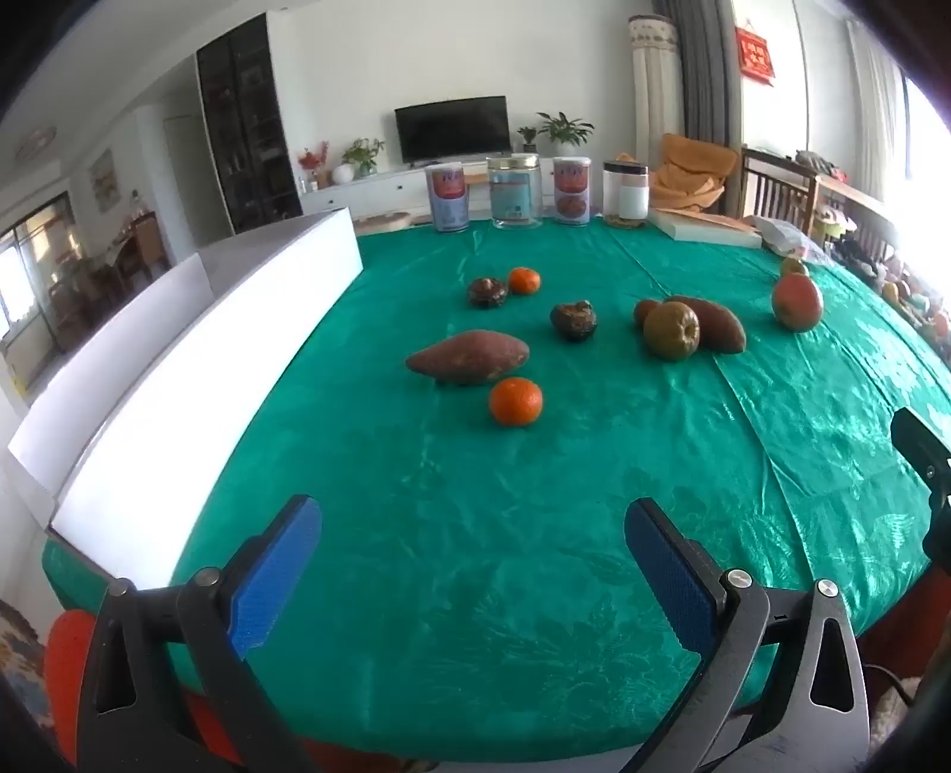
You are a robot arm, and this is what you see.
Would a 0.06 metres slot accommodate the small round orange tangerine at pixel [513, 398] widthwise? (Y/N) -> Y
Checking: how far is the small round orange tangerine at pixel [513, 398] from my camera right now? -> 22.9 centimetres
